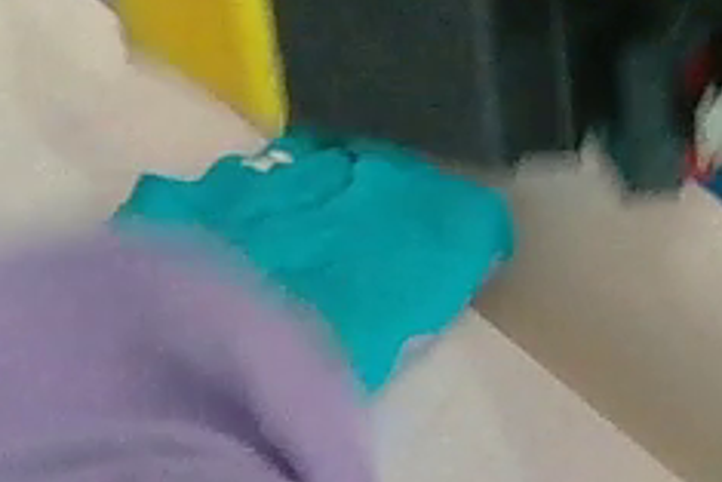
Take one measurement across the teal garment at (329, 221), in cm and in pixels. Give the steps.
True size ≈ 15.1 cm
Edges: (233, 157), (463, 311)
Apparent size = √((463 - 233)² + (311 - 157)²) = 277 px
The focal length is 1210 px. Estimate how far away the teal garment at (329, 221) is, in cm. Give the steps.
Depth = focal length · true size / apparent size = 1210 · 15.1 / 277 = 66.0 cm
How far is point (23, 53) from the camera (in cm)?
70.9
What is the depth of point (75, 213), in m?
0.63
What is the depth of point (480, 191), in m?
0.72
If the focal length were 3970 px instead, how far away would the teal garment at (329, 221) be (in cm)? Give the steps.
Depth = focal length · true size / apparent size = 3970 · 15.1 / 277 = 216.4 cm
